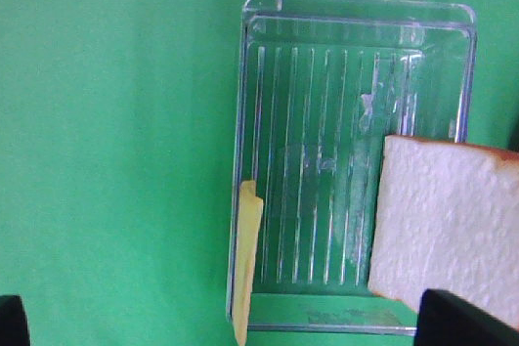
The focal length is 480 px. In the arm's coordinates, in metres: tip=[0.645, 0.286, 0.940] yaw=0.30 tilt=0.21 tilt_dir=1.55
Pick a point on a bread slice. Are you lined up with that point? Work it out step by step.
Bread slice: pixel (456, 210)
Going straight down, the gripper lands at: (195, 196)
Offset right in the image ≈ 0.134 m
Offset up in the image ≈ 0.007 m (measured in the arm's xy plane; from this camera angle, the point appears below the landing spot)
Image right, in the arm's axes = (cos(yaw), sin(yaw)) = (cos(0.30), sin(0.30)) = (0.955, 0.296)
Image up, in the arm's axes = (-sin(yaw), cos(yaw)) = (-0.296, 0.955)
Move = offset right * image right + offset up * image up = 0.134 * (0.955, 0.296) + 0.007 * (-0.296, 0.955) = (0.126, 0.046) m
Goal = tip + move = (0.645, 0.286) + (0.126, 0.046) = (0.771, 0.332) m
Length of the move = sqrt(0.126^2 + 0.046^2) = 0.134 m
Lined up (within 0.02 m)? 0.134 >= 0.02, so no
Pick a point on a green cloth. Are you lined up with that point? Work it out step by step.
Green cloth: pixel (72, 108)
Going straight down, the gripper lands at: (195, 196)
Offset right in the image ≈ -0.080 m
Offset up in the image ≈ 0.056 m
Image right, in the arm's axes = (cos(yaw), sin(yaw)) = (cos(0.30), sin(0.30)) = (0.955, 0.296)
Image up, in the arm's axes = (-sin(yaw), cos(yaw)) = (-0.296, 0.955)
Move = offset right * image right + offset up * image up = -0.080 * (0.955, 0.296) + 0.056 * (-0.296, 0.955) = (-0.093, 0.030) m
Goal = tip + move = (0.645, 0.286) + (-0.093, 0.030) = (0.552, 0.316) m
Length of the move = sqrt((-0.093)^2 + 0.030^2) = 0.098 m
Lined up (within 0.02 m)? 0.098 >= 0.02, so no
